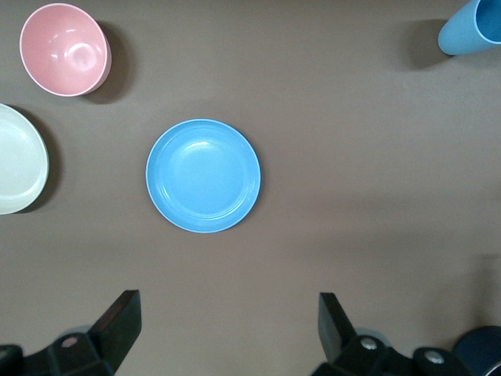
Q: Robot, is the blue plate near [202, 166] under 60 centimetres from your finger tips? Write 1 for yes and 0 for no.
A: 1
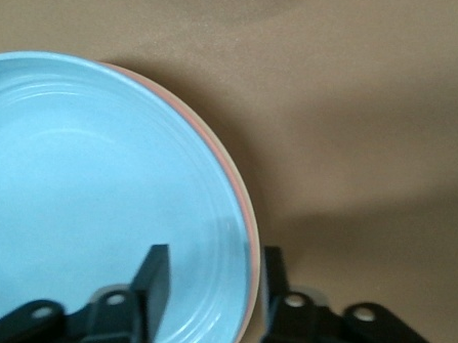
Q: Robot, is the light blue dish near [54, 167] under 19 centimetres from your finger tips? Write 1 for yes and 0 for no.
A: 1
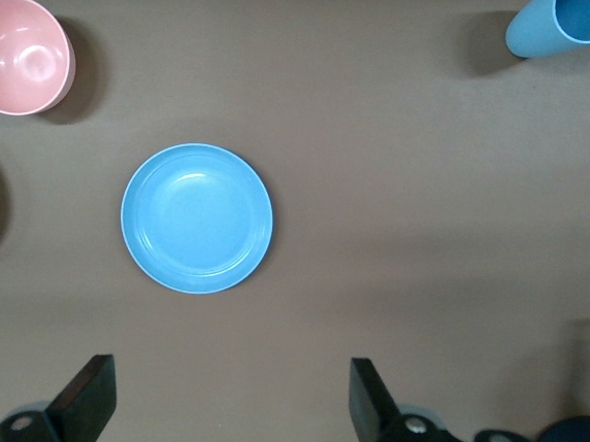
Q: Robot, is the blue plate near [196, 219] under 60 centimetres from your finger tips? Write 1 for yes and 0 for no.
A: 1
